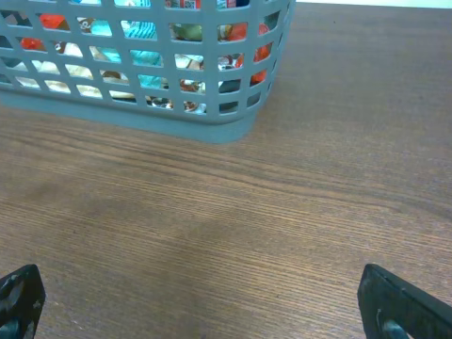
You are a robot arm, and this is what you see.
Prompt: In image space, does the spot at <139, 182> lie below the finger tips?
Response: No.

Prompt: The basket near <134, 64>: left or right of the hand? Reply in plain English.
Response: The basket near <134, 64> lies to the gripper's left.

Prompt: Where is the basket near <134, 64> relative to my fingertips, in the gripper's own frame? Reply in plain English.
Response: The gripper should go 0.058 metres left, 0.045 metres up and 0.188 metres forward.

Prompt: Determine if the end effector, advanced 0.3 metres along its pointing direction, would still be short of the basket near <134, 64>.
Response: no

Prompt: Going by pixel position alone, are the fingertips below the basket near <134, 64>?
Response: Yes.

